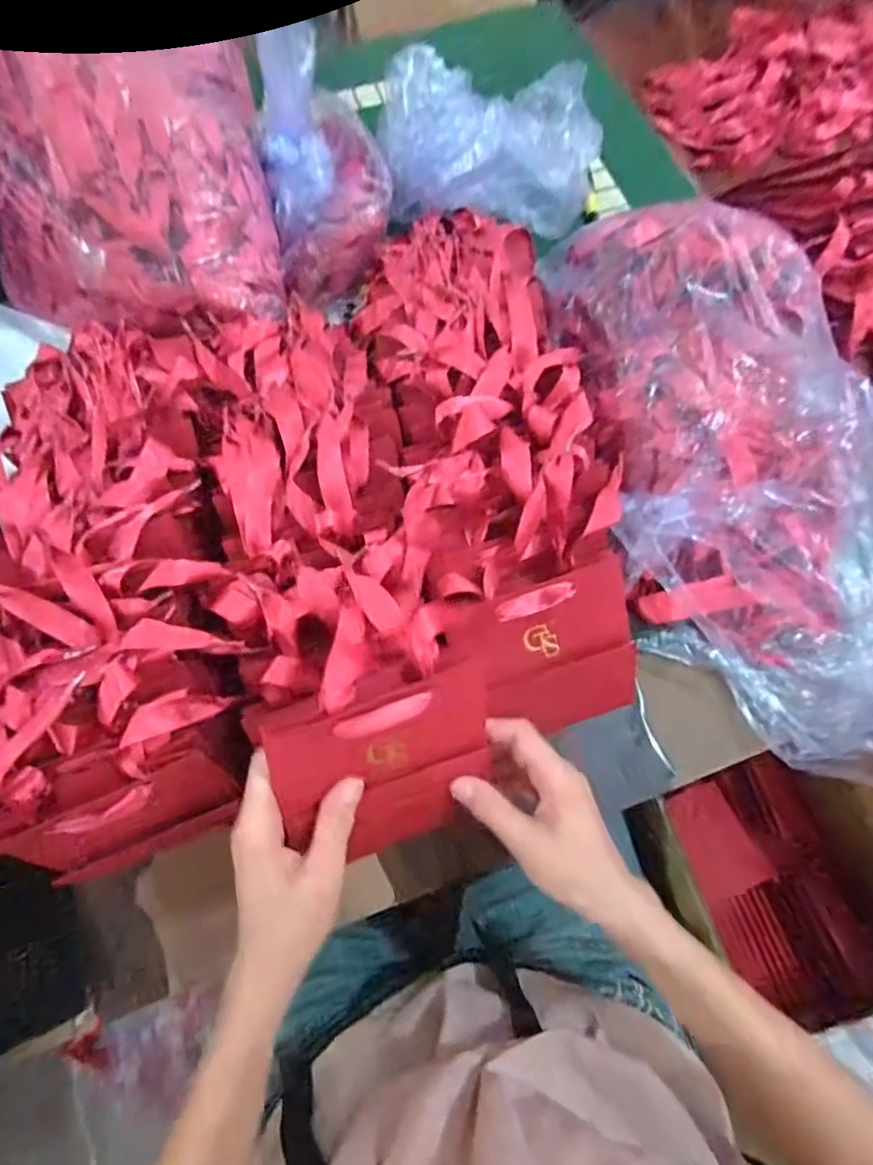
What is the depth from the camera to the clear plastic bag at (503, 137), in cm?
61.2
